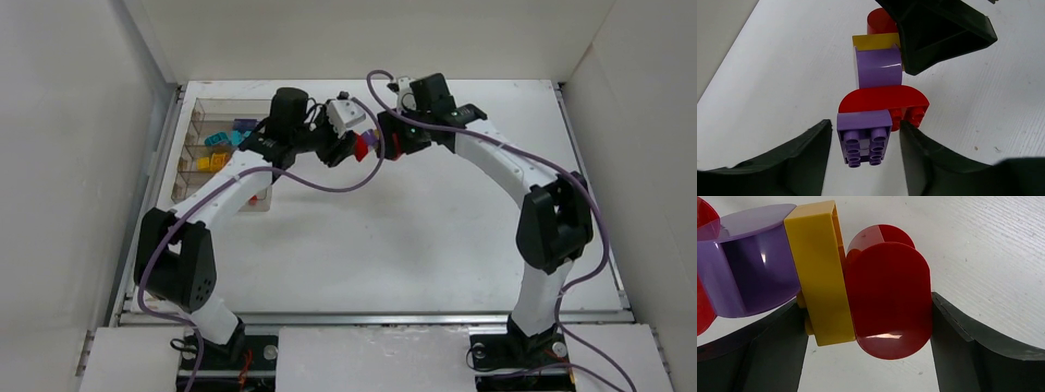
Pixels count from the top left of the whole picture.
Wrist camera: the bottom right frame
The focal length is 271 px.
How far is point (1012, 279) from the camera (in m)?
0.25
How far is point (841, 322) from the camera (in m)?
0.12
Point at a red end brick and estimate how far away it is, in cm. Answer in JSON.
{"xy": [888, 296], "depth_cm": 11.9}
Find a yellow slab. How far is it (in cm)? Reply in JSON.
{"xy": [820, 276], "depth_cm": 11.2}
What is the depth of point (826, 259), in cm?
11.0
